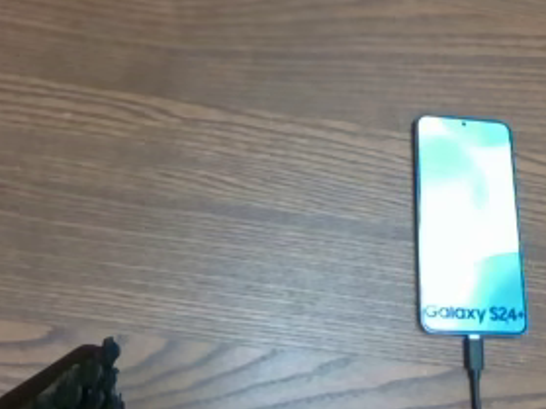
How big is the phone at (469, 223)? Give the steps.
Physical size ≈ 15.8 cm
Endpoints: (466, 118), (474, 333)
Apparent size = √((474 − 466)² + (333 − 118)²) = 215 px
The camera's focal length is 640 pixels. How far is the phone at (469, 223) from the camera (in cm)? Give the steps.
Distance from the camera = focal length × physical size ÷ apparent size = 640 × 15.8 ÷ 215 = 47.0 cm
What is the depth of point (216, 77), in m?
0.46
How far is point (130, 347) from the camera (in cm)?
38.9
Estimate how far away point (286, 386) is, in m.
0.40
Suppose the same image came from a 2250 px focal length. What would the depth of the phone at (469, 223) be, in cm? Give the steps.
Distance from the camera = focal length × physical size ÷ apparent size = 2250 × 15.8 ÷ 215 = 165.3 cm
